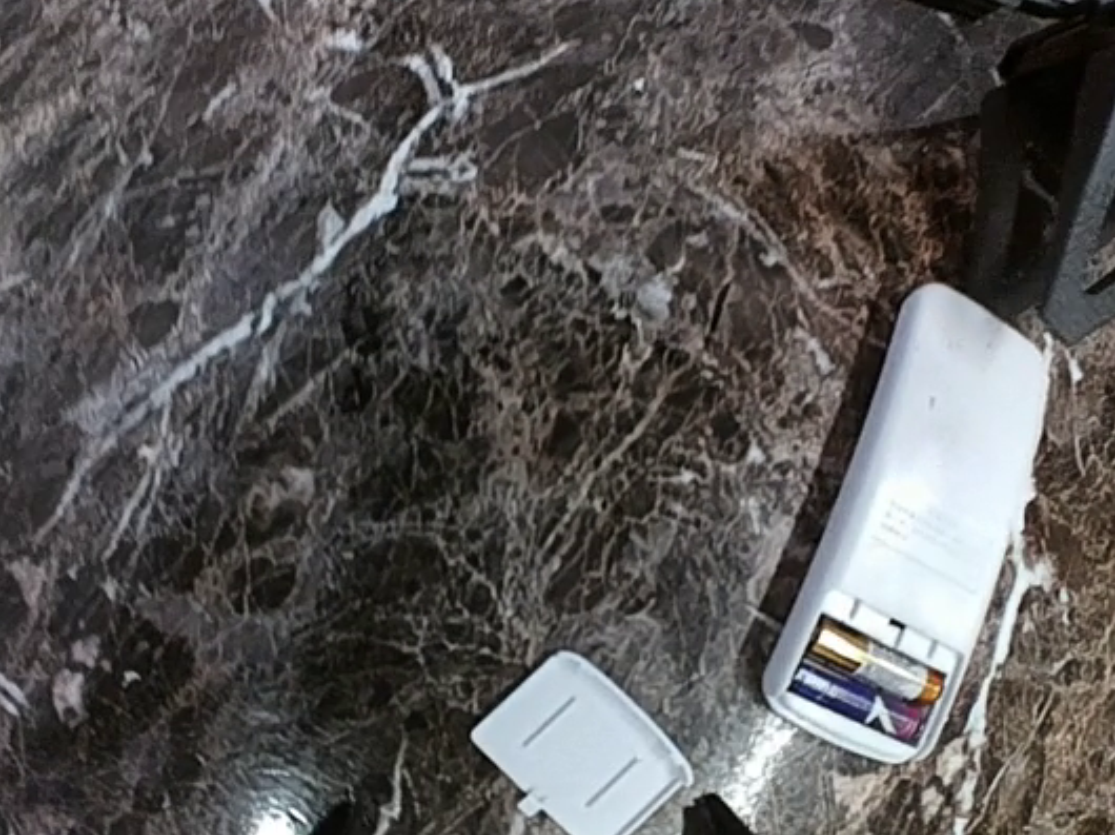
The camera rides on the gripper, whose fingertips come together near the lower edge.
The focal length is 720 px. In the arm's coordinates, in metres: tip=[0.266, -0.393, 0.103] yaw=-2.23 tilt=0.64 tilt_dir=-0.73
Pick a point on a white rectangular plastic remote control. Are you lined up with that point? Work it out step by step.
White rectangular plastic remote control: at (878, 638)
Going straight down, the gripper lands at: (511, 738)
Offset right in the picture ≈ 0.093 m
Offset up in the picture ≈ 0.020 m
Picture right, in the arm's axes = (cos(yaw), sin(yaw)) = (cos(-2.23), sin(-2.23)) = (-0.612, -0.790)
Picture up, in the arm's axes = (-sin(yaw), cos(yaw)) = (0.790, -0.612)
Move = offset right × picture right + offset up × picture up = 0.093 × (-0.612, -0.790) + 0.020 × (0.790, -0.612) = (-0.041, -0.086) m
Goal = tip + move = (0.266, -0.393) + (-0.041, -0.086) = (0.225, -0.479) m
Length of the move = √((-0.041)² + (-0.086)²) = 0.095 m
Lined up (within 0.02 m)? 0.095 ≥ 0.02, so no
